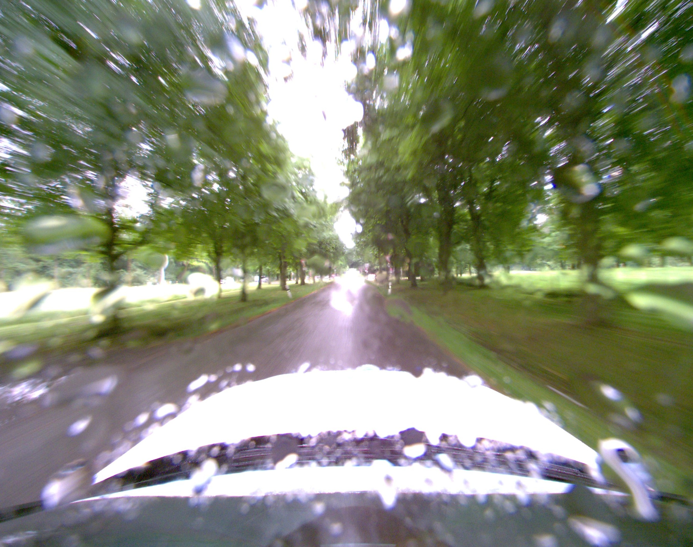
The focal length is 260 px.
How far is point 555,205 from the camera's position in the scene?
60.1 feet

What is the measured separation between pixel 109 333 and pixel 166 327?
1524 millimetres

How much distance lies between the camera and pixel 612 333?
576cm

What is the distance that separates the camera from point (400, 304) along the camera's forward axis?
39.4 ft

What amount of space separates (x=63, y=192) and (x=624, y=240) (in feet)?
65.4

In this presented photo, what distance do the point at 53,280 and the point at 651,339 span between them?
362 feet

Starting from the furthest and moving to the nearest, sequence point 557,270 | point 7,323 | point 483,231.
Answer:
point 557,270, point 483,231, point 7,323

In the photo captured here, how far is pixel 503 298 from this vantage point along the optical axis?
563 inches

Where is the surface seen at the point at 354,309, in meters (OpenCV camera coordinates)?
(0.14, 1.55, 10.76)

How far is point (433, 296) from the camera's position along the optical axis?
1573cm

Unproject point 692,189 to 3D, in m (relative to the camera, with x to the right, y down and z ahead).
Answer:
(11.03, -2.62, 8.37)

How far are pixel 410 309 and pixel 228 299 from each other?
14.8 m

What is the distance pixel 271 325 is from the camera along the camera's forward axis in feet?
26.4

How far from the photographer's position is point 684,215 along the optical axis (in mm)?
9823

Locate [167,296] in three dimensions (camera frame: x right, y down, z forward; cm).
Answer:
(-1659, 220, 2341)

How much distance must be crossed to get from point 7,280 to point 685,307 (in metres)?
105

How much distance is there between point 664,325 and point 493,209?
18.6 metres

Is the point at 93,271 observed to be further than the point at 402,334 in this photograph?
Yes

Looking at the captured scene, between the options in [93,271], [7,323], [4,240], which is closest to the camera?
[4,240]

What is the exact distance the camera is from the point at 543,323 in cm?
731

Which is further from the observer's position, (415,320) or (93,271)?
(93,271)

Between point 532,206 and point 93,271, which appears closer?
point 532,206

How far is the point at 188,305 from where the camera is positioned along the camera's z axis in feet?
57.8
